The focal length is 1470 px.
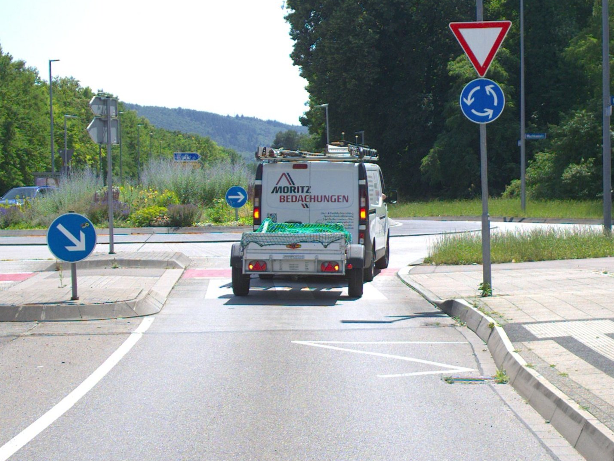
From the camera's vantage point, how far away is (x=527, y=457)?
28.9 ft

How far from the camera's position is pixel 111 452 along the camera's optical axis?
28.9ft

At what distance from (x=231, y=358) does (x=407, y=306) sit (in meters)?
5.97

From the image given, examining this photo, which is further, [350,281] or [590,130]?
[590,130]

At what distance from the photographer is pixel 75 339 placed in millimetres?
15298

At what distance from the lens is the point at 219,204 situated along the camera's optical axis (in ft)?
141

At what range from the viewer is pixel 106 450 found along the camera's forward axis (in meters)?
8.87

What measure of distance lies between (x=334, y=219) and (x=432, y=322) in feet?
18.0

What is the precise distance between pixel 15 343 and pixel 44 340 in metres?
0.36

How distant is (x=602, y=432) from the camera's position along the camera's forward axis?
863 centimetres

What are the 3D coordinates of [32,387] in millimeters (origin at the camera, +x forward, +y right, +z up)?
(11676, -2162, -1223)

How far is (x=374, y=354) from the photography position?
14345mm

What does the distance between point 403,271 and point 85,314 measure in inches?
388

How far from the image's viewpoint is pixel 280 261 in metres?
19.2

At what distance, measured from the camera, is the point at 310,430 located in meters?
9.69

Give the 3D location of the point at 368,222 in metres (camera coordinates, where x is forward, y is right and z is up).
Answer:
(22.53, 0.94, 0.11)

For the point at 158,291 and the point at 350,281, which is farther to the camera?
the point at 158,291

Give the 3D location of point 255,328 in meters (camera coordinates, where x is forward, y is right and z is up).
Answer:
(16.64, -0.58, -1.10)

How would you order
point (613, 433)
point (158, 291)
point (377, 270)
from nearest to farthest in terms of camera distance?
point (613, 433) < point (158, 291) < point (377, 270)

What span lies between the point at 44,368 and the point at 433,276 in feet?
41.1

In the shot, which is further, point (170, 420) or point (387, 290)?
point (387, 290)

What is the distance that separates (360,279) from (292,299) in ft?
3.34

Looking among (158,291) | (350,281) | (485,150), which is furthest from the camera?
(485,150)
